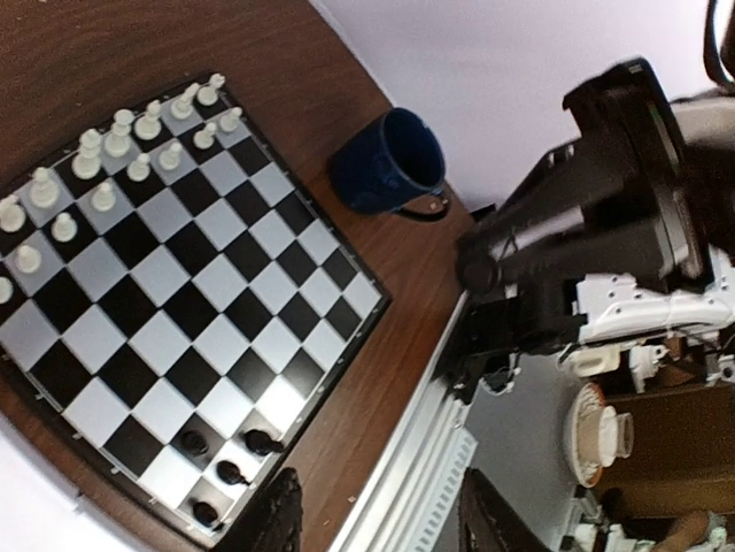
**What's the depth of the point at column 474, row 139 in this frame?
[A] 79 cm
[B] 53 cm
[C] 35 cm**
[B]

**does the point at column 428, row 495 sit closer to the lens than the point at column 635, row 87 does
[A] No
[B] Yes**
[A]

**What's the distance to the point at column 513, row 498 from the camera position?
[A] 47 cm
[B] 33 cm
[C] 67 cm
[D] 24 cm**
[A]

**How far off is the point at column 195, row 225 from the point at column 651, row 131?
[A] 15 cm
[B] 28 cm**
[B]

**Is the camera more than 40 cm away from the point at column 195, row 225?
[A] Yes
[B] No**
[B]

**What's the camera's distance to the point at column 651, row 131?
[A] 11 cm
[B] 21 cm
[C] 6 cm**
[A]

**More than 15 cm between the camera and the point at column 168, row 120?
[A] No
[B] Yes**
[B]

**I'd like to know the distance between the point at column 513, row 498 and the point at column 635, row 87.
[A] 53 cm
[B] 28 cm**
[A]

